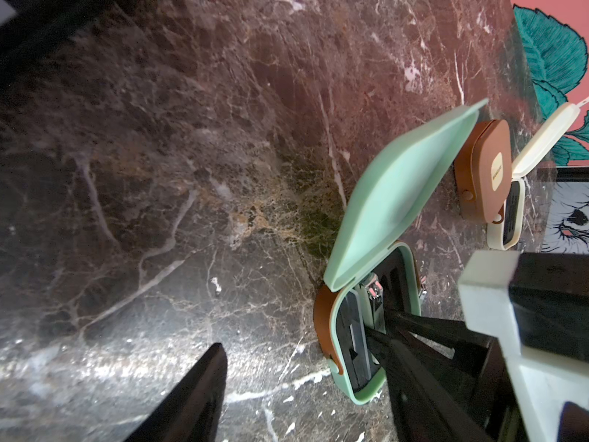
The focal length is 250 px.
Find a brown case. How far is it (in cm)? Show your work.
Position in the image: (483, 160)
Endpoints: (481, 122), (484, 222)
Apparent span = √((484 − 481)² + (222 − 122)²) = 100 px
Real span ≈ 12.0 cm
Depth = focal length × real span / apparent span = 250 × 12.0 / 100 = 30.0 cm
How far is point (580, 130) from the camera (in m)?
0.575
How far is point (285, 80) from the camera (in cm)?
15.4
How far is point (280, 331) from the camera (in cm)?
16.9
